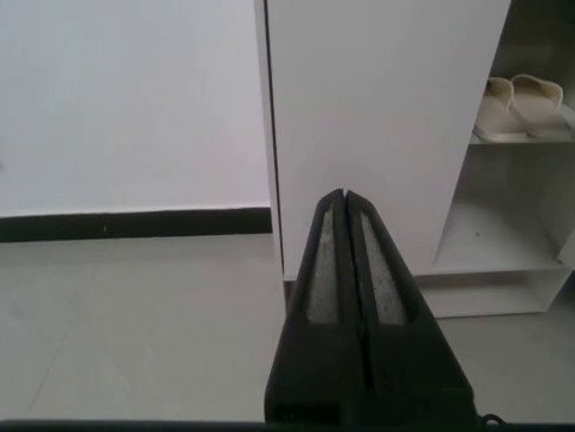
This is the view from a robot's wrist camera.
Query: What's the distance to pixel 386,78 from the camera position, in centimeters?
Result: 39.9cm
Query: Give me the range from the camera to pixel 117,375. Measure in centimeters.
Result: 65.9cm
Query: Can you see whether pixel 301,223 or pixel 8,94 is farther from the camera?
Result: pixel 8,94
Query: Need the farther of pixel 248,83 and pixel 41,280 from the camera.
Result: pixel 41,280
